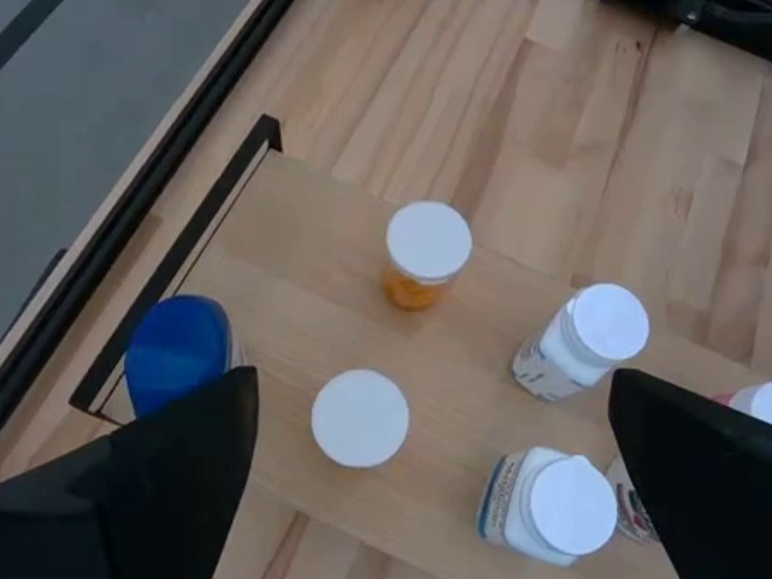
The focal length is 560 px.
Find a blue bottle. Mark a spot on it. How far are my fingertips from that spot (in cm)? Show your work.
Where the fingertips would meet: at (446, 399), depth ≈ 11.0 cm
Blue bottle: at (176, 352), depth ≈ 22.8 cm
Forward = object depth - fingertip depth = 22.8 - 11.0 = 11.8 cm
Right of the fingertips ≈ -10.0 cm
Down from the fingertips ≈ 0.2 cm
Total distance = √(forward² + right² + down²) = √(11.8² + (-10.0)² + 0.2²) = 15.5 cm
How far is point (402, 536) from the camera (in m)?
0.30
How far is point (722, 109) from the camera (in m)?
0.64
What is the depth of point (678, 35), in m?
0.67
